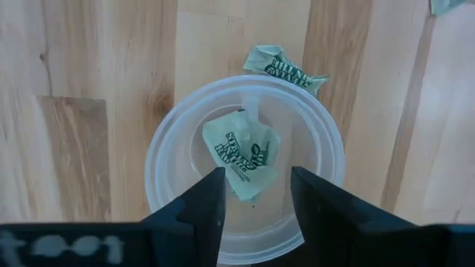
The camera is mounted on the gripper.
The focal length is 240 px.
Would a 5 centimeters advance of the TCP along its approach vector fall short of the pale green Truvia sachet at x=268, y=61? yep
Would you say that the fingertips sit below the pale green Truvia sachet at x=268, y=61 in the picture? yep
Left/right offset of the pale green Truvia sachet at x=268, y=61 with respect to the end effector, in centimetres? 0.9 right
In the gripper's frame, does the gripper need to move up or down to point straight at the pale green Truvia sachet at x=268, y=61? up
